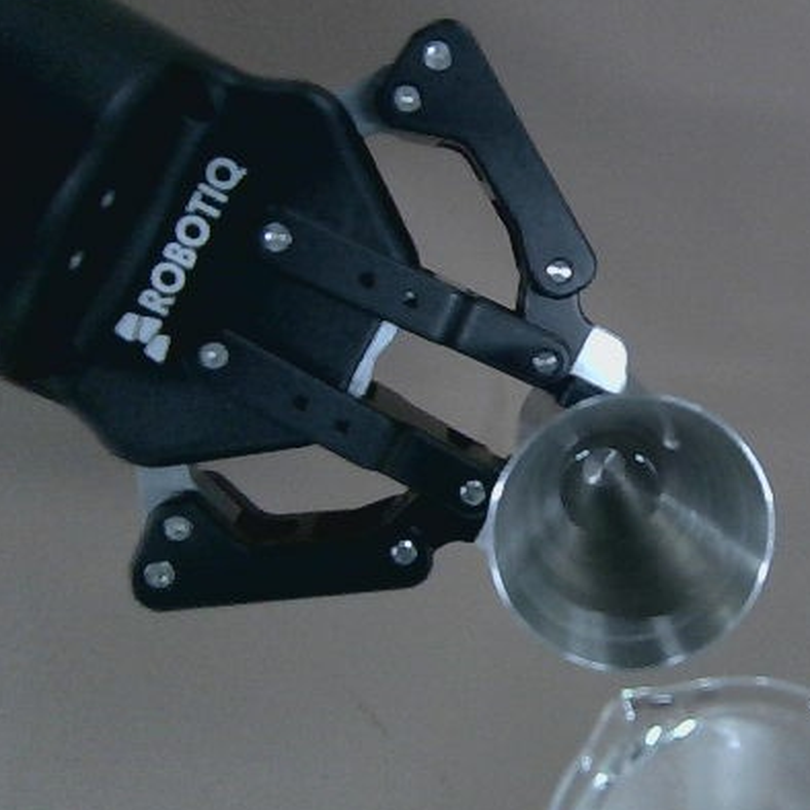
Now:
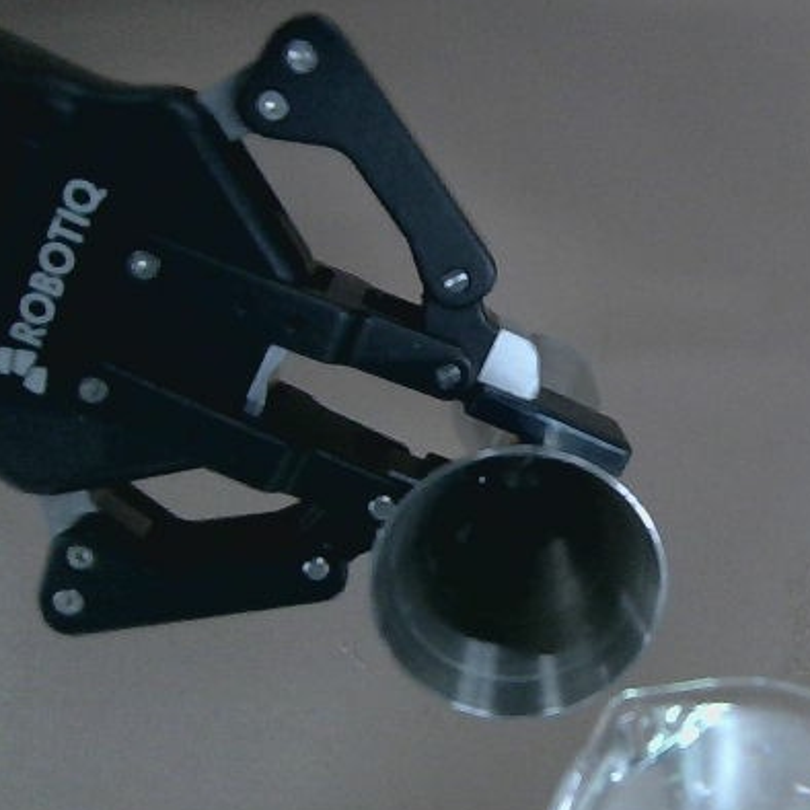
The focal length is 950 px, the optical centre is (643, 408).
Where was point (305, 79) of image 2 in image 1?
[438, 76]
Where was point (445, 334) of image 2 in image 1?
[543, 323]
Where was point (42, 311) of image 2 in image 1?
[172, 281]
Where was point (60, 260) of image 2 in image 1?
[196, 232]
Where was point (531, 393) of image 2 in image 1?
[619, 388]
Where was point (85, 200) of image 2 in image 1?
[226, 177]
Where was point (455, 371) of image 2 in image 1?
[551, 359]
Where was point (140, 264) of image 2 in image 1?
[273, 236]
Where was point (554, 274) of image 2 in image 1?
hidden
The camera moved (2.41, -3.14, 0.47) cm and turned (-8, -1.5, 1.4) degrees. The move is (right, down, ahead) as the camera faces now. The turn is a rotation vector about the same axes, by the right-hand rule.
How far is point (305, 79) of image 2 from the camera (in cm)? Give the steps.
In image 1: (438, 76)
Lens distortion: small
Without the rotation = (438, 76) rotated by (8, 1.5, -1.4) degrees = (442, -74)
Disparity in y = -74 - 79 = -153 px
Pixels from centre = -74 - 408 = -482 px
Depth = (focal length * move down - pixels from centre * move ahead) / disparity = (950 * (-3.14) - (-482) * 0.47) / (-153) = (-2983 - (-226.54)) / (-153) = -2756.46 / (-153) = 18.0 cm
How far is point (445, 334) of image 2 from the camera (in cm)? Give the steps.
In image 1: (543, 323)
Lens distortion: small
Without the rotation = (543, 323) rotated by (8, 1.5, -1.4) degrees = (562, 189)
Disparity in y = 189 - 334 = -145 px
Pixels from centre = 189 - 408 = -219 px
Depth = (focal length * move down - pixels from centre * move ahead) / disparity = (950 * (-3.14) - (-219) * 0.47) / (-145) = (-2983 - (-102.93)) / (-145) = -2880.07 / (-145) = 19.9 cm
